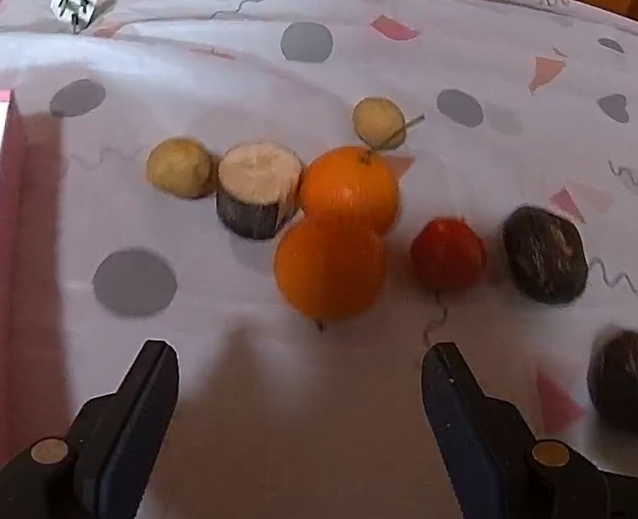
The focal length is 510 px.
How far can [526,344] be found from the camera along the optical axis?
19.3 cm

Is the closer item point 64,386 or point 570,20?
point 64,386

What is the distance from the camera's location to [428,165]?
0.253 m

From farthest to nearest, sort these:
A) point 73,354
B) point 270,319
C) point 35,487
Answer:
point 270,319
point 73,354
point 35,487

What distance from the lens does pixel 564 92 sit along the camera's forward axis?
1.024 ft

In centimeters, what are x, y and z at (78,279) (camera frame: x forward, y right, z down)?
(17.1, -8.7, 0.8)

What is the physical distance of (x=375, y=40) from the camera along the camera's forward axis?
0.932 feet

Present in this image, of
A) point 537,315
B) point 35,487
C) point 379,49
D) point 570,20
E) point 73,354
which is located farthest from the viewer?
point 570,20

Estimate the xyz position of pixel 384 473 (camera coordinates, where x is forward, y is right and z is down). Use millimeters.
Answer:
(152, 21, 68)

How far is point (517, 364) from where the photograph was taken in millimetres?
187

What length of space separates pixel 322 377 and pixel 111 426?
0.318 feet

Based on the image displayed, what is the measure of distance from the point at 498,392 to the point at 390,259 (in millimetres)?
69

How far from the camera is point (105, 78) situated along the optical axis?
0.241m

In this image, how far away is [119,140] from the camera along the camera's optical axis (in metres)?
0.218

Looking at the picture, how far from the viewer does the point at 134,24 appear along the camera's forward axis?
0.268 metres

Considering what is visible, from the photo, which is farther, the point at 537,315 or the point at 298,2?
the point at 298,2

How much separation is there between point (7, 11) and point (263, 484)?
13.60 inches

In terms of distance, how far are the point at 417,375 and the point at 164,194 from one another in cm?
12.3

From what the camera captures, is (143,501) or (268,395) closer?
(143,501)

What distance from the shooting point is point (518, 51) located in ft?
0.985

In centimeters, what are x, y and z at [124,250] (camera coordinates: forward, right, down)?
(18.3, -7.3, -0.2)

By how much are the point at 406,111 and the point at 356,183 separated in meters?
0.107

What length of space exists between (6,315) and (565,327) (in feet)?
0.715
